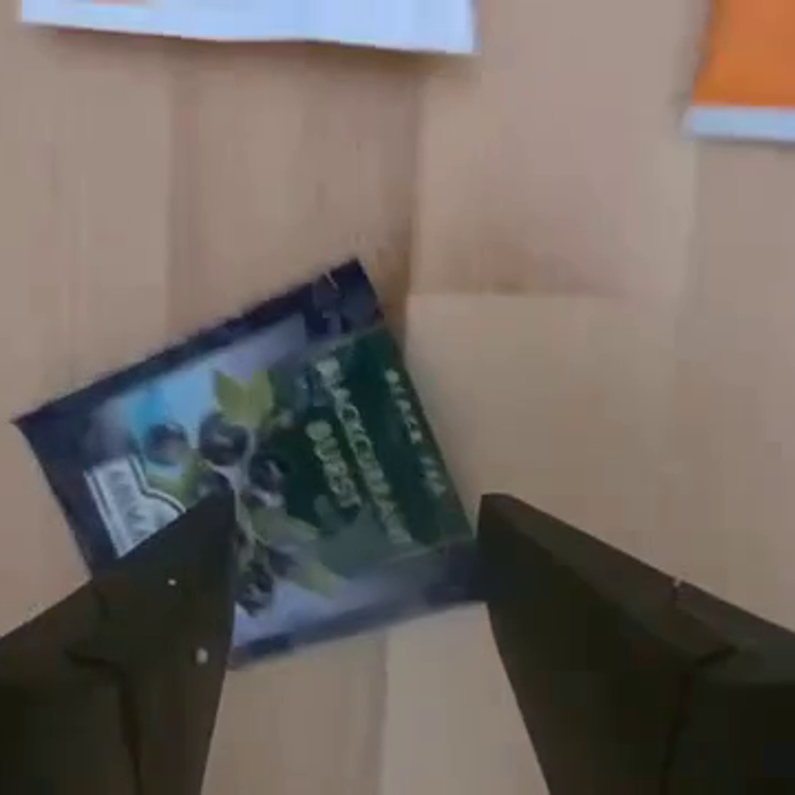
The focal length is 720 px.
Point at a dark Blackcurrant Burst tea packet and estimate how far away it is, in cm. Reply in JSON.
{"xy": [268, 411], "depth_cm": 12.7}
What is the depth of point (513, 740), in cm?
13.8
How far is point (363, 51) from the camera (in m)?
0.127
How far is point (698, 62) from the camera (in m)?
0.116
